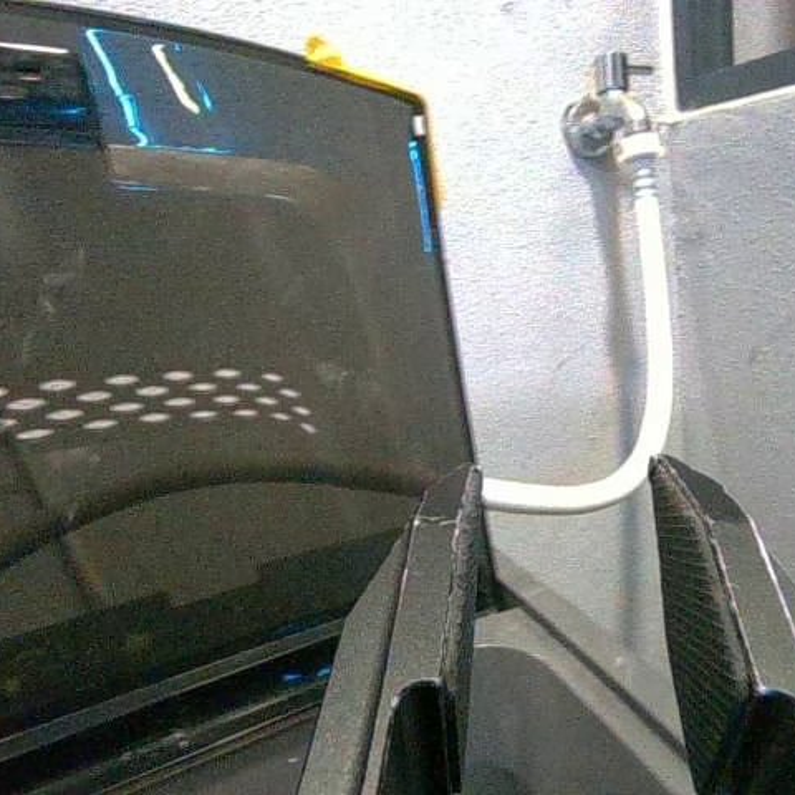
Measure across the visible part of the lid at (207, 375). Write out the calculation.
Real span ≈ 27.7 cm
Edge pixels: (207, 38), (207, 663)
Apparent span = 663 - 38 = 625 px
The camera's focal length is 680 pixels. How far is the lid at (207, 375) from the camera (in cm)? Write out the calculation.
Distance from the camera = focal length · real span / apparent span = 680 · 27.7 / 625 = 30.1 cm
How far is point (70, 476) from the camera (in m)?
0.284
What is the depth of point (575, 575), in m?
0.651
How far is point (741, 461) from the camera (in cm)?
64.3
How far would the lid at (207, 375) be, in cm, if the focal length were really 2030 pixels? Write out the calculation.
Distance from the camera = focal length · real span / apparent span = 2030 · 27.7 / 625 = 90.0 cm
